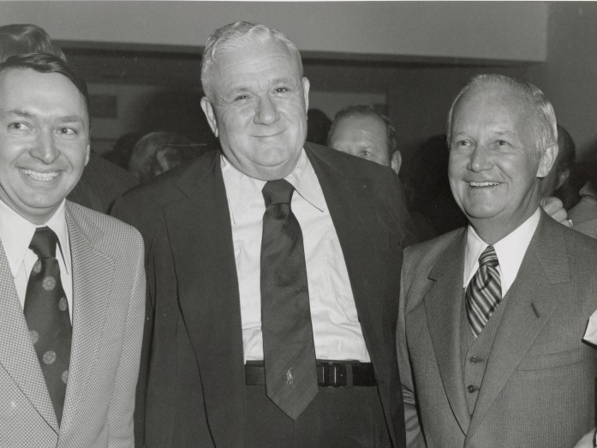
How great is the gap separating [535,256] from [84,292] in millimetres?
1172

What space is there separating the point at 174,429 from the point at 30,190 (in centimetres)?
75

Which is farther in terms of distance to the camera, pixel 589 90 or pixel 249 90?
pixel 589 90

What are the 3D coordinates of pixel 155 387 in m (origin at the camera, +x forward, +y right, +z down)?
(1.83, -0.39, 0.45)

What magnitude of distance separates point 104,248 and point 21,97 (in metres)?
0.44

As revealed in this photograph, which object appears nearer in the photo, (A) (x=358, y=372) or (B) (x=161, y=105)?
(A) (x=358, y=372)

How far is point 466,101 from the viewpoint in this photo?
1861mm

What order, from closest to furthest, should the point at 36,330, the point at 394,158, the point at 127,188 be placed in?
the point at 36,330, the point at 127,188, the point at 394,158

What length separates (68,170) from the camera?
1.72m

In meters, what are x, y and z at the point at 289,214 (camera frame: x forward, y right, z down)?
(1.88, -0.03, -0.03)

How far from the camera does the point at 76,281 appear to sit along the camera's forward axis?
1.70m

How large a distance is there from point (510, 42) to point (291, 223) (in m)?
1.40

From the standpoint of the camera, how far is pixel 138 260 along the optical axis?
1811 millimetres

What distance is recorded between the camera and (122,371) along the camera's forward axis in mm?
1801

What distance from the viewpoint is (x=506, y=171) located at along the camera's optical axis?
1.82 metres

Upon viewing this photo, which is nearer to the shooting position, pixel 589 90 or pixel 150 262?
pixel 150 262

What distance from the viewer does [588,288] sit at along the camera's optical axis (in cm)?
178

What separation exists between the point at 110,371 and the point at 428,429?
0.87m

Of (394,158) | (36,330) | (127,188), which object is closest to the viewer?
(36,330)

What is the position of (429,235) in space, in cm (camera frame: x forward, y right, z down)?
(226, 44, 4)

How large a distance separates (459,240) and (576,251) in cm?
31

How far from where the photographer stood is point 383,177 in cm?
210

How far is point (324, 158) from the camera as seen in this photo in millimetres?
2050
